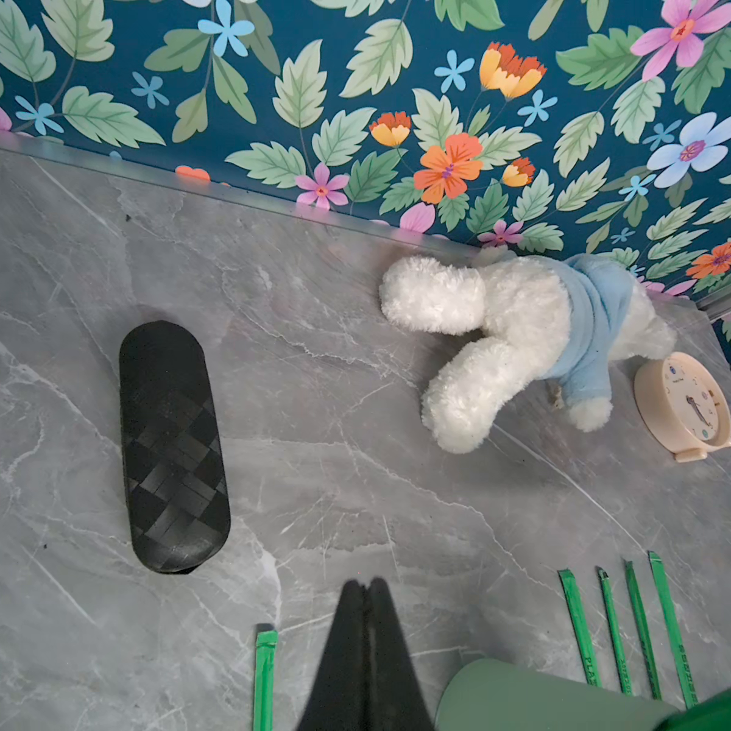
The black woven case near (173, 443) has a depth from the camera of 27.3 cm.
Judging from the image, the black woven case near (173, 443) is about 16.5 cm long.
